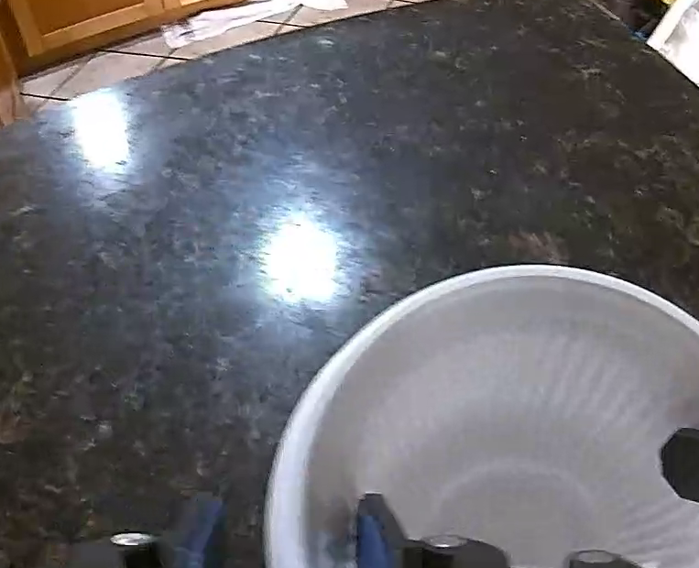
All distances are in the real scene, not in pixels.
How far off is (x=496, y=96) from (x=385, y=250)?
118 mm

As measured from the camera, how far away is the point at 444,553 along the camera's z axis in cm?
9.8

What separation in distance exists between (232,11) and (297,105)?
2213 millimetres

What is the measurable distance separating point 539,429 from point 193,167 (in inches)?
7.60

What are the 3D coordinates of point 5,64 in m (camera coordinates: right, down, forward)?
(-1.017, -0.687, 1.809)

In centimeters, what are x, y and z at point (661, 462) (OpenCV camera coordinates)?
(7.5, 4.1, 14.7)

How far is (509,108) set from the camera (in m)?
0.320

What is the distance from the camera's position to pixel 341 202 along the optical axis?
281 millimetres

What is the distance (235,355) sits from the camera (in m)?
0.235

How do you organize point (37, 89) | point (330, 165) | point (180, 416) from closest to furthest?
point (180, 416), point (330, 165), point (37, 89)

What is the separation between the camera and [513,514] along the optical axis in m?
0.175

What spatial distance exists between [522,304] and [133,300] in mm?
151

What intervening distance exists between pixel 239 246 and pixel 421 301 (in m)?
0.124

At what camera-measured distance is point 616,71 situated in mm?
344

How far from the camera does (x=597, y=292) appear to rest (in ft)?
0.534

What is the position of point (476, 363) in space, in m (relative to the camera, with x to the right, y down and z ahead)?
(0.032, 0.020, 0.171)

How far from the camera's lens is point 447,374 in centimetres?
16.9

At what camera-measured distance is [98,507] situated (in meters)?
0.199

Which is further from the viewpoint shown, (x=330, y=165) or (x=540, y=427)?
(x=330, y=165)

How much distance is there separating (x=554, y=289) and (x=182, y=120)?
0.218m

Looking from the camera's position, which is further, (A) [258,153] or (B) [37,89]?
(B) [37,89]

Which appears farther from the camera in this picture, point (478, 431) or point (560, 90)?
point (560, 90)

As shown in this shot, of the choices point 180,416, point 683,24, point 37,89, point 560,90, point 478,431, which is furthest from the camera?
point 37,89
